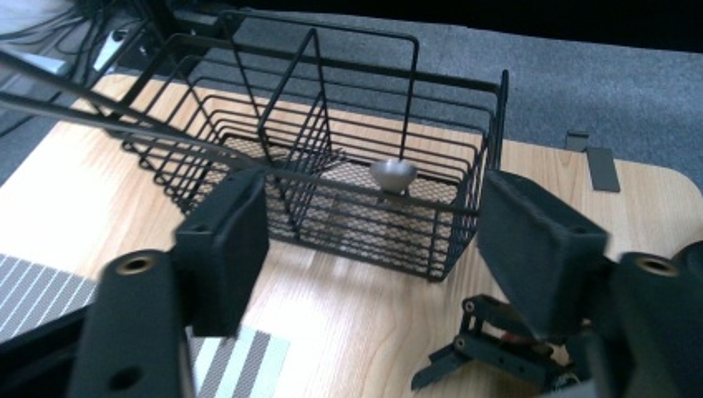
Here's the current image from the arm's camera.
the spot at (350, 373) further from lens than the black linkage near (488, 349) yes
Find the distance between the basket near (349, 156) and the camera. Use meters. 0.320 meters
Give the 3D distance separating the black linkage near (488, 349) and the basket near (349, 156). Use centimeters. 18.9 centimeters
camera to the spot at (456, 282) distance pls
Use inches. 10.5 inches
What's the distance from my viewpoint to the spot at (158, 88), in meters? 0.385 meters
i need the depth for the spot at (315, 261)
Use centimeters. 28.0 centimeters
